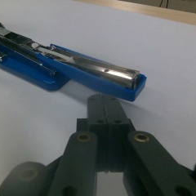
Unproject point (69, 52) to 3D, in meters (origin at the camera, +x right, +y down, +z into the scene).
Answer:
(-0.029, -0.047, 0.181)

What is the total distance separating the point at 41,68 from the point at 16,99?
43 millimetres

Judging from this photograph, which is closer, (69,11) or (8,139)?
(8,139)

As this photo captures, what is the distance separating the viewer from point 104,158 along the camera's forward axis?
0.246 ft

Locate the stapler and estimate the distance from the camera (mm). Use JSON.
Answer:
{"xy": [92, 69], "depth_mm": 156}

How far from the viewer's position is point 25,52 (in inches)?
7.90

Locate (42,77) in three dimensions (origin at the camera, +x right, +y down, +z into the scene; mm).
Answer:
(-61, -23, 189)

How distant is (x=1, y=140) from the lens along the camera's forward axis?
0.486 ft

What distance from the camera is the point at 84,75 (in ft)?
0.522

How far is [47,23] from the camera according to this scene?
0.305 m

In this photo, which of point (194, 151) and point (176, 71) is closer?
point (194, 151)

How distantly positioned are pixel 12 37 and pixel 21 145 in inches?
5.37

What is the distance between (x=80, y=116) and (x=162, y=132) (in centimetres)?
7.3

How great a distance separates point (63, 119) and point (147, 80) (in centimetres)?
10.1

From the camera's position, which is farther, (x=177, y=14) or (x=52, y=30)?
(x=177, y=14)

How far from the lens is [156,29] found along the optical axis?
275 mm

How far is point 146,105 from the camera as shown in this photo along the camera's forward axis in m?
0.173

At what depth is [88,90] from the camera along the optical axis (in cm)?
18.8
